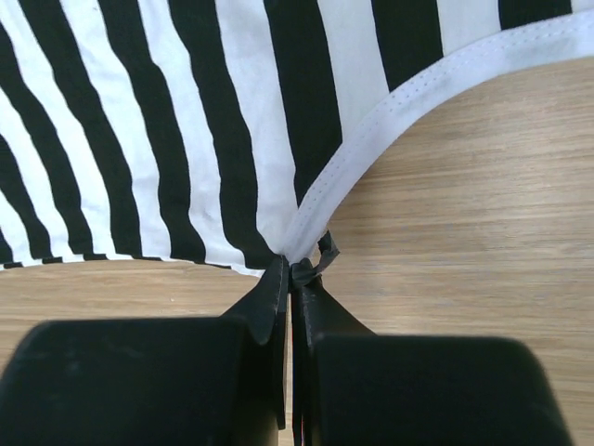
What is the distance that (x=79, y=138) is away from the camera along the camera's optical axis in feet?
0.594

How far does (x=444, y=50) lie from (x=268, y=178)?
0.270 feet

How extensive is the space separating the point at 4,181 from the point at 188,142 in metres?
0.126

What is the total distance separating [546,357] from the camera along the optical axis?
0.522ft

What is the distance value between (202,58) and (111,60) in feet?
0.149

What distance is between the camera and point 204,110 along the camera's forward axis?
15.7cm

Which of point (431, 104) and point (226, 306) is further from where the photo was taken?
point (226, 306)

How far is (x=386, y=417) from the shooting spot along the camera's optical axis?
29 mm

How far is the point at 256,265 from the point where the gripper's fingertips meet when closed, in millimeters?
32

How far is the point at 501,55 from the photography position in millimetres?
120

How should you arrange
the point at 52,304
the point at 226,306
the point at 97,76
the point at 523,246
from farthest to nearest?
the point at 52,304, the point at 226,306, the point at 97,76, the point at 523,246

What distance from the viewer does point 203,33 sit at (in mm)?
144

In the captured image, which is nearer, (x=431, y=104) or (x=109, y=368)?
(x=109, y=368)

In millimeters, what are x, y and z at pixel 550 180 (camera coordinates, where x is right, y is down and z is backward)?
(93, -15, -133)

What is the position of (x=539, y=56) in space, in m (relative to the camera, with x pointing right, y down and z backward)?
(0.079, -0.055, -0.118)

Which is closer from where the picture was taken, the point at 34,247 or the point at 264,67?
the point at 264,67

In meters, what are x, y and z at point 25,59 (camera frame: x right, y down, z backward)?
(-0.130, -0.077, -0.171)

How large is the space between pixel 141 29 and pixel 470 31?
0.420 ft

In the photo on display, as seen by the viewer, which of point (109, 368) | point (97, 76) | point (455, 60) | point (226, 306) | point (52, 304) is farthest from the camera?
point (52, 304)

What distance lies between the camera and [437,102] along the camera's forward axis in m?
0.131

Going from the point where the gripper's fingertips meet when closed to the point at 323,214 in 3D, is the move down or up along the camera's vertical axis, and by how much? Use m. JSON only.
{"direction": "up", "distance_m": 0.021}

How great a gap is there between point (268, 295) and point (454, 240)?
9.1 centimetres

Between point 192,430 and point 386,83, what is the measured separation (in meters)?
0.131

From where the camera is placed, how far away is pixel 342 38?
13.2cm

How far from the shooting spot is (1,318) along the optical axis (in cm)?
26.6

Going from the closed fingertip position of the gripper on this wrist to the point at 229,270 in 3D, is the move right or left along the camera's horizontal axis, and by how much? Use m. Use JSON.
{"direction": "left", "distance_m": 0.033}

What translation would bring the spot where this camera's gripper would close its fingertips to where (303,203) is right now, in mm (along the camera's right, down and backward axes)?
(5, -26, -8)
